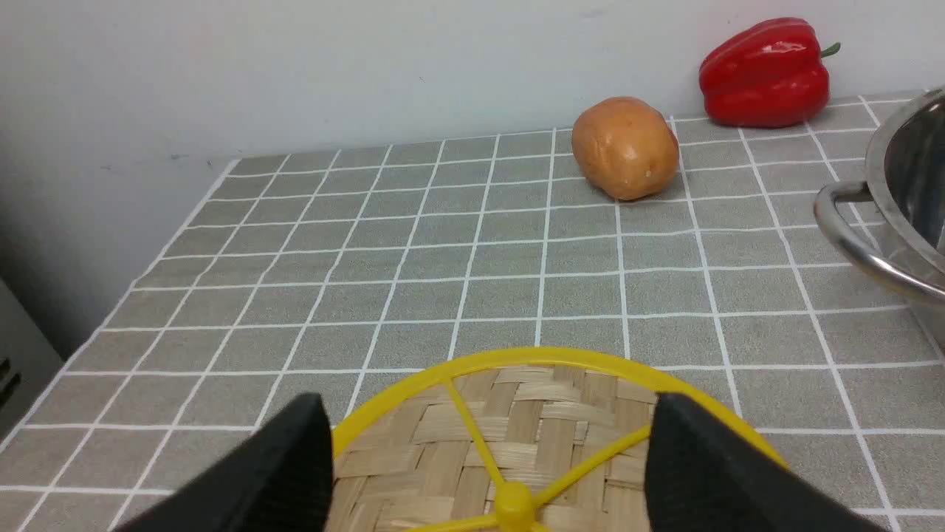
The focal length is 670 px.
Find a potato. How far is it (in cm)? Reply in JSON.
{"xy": [625, 148], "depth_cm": 44.5}
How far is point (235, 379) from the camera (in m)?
0.39
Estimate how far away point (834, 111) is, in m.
0.53
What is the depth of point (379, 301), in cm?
43.0
